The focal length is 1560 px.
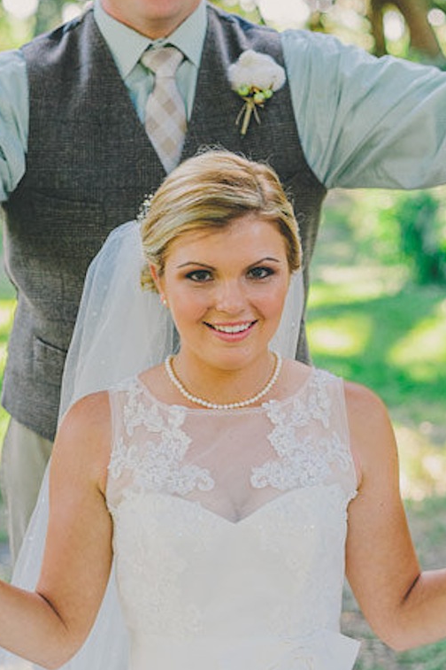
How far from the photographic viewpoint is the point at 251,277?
7.77 ft

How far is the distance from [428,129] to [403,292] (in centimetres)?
899

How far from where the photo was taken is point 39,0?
14.0 metres

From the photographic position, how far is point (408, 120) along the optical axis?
10.0 feet

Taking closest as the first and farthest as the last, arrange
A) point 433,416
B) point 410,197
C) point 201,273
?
point 201,273 < point 433,416 < point 410,197

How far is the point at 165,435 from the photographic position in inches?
95.4

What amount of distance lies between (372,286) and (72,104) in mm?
9612

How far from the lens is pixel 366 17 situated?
1556 cm

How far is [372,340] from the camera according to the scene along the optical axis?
9883mm

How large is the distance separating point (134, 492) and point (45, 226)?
0.83 m

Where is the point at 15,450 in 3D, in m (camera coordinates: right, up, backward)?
(-0.44, -0.25, -3.30)

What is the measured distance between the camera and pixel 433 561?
606 centimetres

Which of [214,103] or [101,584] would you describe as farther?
[214,103]

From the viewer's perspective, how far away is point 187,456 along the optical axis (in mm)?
2412

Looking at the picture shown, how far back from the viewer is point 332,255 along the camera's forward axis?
15.3 metres

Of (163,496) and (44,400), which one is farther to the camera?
(44,400)

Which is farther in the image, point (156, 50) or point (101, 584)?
point (156, 50)

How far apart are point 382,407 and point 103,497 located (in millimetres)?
468

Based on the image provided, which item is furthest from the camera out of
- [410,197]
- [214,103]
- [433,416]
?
[410,197]

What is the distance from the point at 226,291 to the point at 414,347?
743 cm

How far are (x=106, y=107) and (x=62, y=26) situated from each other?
0.87ft

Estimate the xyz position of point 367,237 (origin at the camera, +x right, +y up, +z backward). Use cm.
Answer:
(130, 88, -1411)

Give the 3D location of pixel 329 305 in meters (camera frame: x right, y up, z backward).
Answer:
(0.78, 0.21, -11.40)
